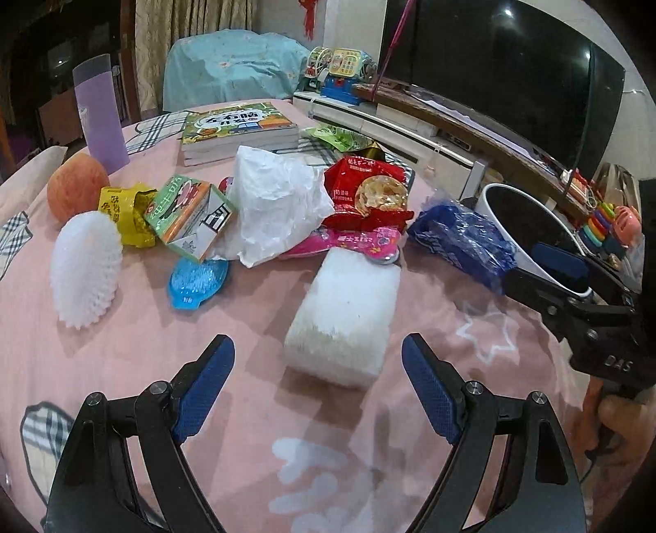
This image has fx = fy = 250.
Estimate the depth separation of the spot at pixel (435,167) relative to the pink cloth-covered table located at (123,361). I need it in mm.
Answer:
841
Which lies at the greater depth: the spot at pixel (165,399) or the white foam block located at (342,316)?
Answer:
white foam block located at (342,316)
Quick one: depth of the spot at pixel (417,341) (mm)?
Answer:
103
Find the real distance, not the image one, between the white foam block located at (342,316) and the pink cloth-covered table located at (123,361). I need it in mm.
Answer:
145
